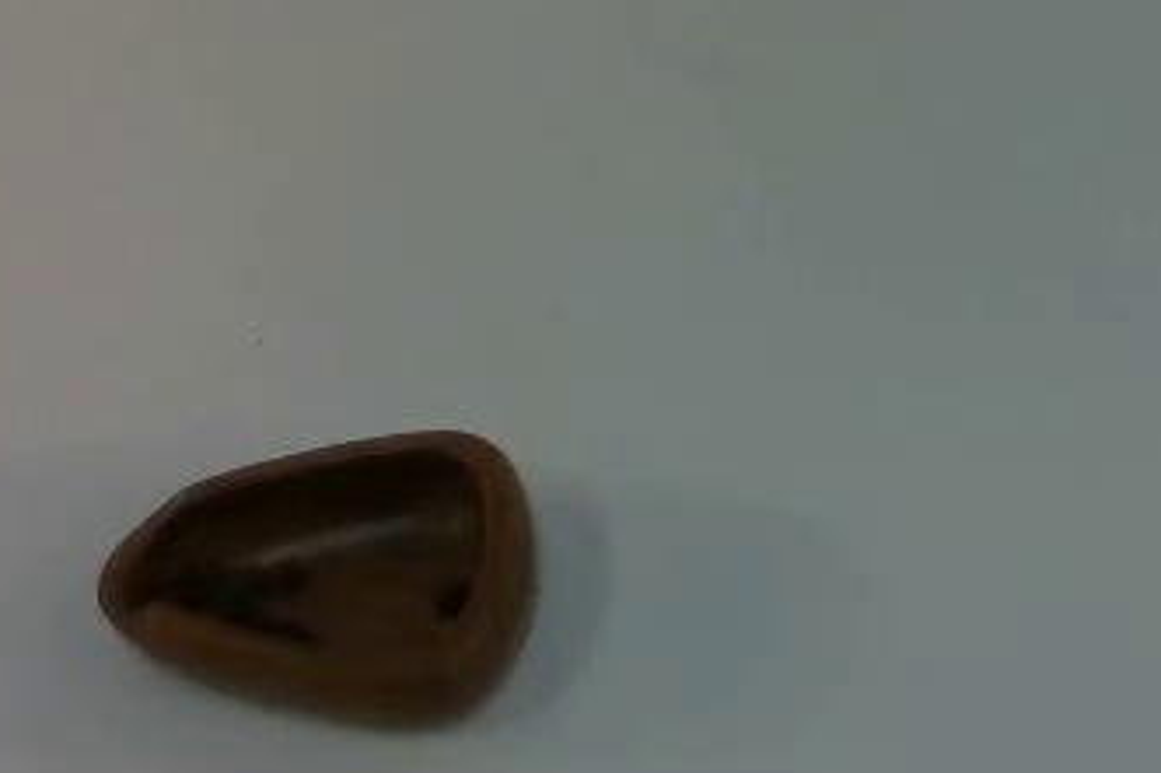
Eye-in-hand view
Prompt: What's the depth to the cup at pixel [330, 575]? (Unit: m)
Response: Approximately 0.491 m.

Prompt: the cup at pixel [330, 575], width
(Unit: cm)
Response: It measures about 9.0 cm.

